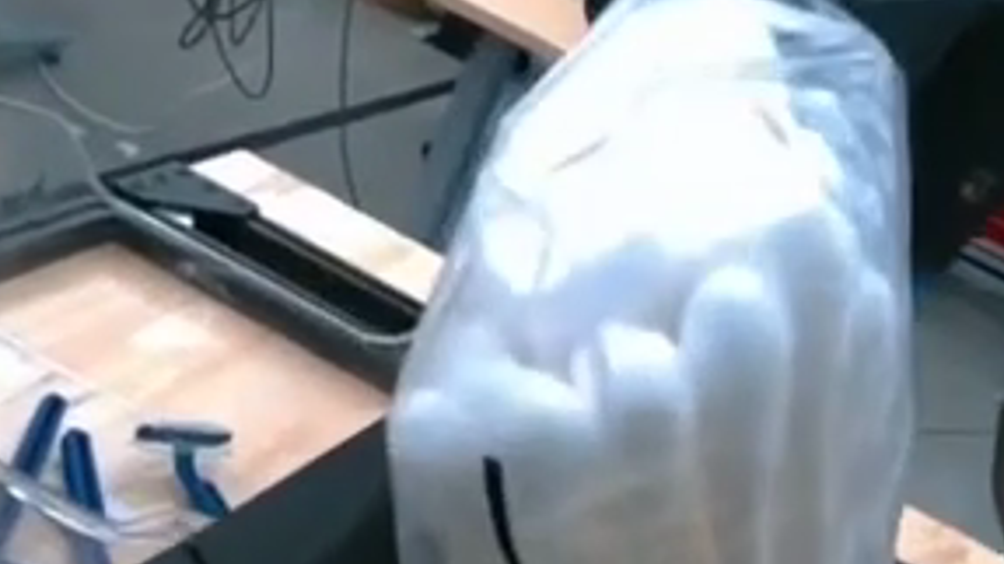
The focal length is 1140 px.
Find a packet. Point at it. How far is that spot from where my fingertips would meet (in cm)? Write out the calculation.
Where the fingertips would meet: at (736, 460), depth ≈ 11.0 cm
Packet: at (676, 464), depth ≈ 7.0 cm
Ahead = object depth - fingertip depth = 7.0 - 11.0 = -4.0 cm
Right of the fingertips ≈ -0.7 cm
Down from the fingertips ≈ -0.7 cm
Total distance = sqrt(ahead^2 + right^2 + down^2) = sqrt((-4.0)^2 + (-0.7)^2 + (-0.7)^2) = 4.1 cm
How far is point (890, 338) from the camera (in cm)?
7.7
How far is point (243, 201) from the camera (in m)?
0.682
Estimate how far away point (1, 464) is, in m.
0.438
